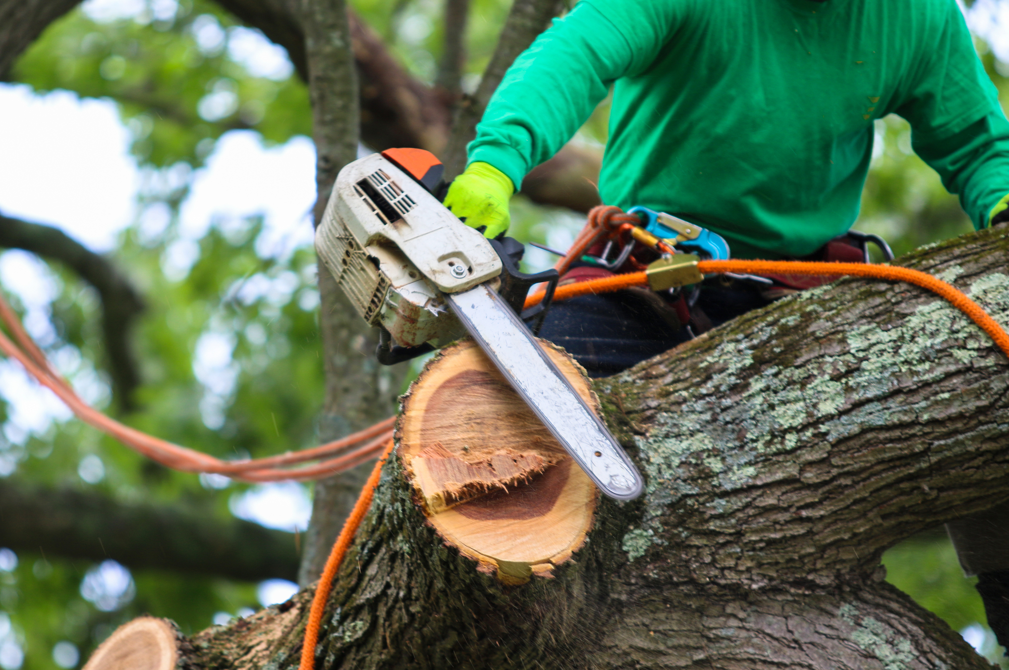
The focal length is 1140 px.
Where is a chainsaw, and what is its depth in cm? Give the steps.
Pixel: (452, 295)
Edge pixels: (337, 176), (639, 492)
Size in the image = sqrt((639 - 337)^2 + (492 - 176)^2) = 437 px
Physical size ≈ 47.5 cm
Depth = focal length * physical size / size in the image = 1140 * 47.5 / 437 = 123.9 cm
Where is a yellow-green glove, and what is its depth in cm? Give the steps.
Pixel: (481, 198)
Edge pixels: (466, 167), (498, 233)
Size in the image = sqrt((498 - 466)^2 + (233 - 167)^2) = 73 px
Physical size ≈ 8.1 cm
Depth = focal length * physical size / size in the image = 1140 * 8.1 / 73 = 126.5 cm
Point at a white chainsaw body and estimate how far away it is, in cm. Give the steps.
Pixel: (400, 252)
Edge pixels: (340, 171), (463, 333)
Size in the image = sqrt((463 - 340)^2 + (333 - 171)^2) = 203 px
Physical size ≈ 22.4 cm
Depth = focal length * physical size / size in the image = 1140 * 22.4 / 203 = 125.8 cm
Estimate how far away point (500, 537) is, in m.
1.090
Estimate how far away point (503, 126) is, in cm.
129.7
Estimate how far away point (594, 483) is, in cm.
112.3
